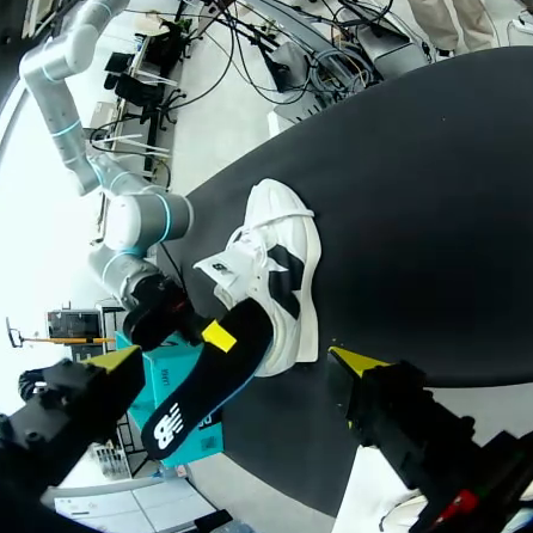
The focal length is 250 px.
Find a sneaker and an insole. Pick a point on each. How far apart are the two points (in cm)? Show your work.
Sneaker: pixel (267, 263), depth: about 32.2 cm
Insole: pixel (238, 341), depth: about 30.3 cm
Difference in the image plane: about 10.3 cm
Depth difference = 32.2 - 30.3 = 1.9 cm
Total distance = sqrt(difference in the image plane^2 + depth difference^2) = sqrt(10.3^2 + 1.9^2) = 10.5 cm
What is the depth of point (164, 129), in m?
3.242
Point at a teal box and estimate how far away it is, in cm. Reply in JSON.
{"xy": [171, 361], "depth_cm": 47.3}
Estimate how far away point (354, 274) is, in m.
0.299
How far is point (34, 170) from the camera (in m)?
2.396
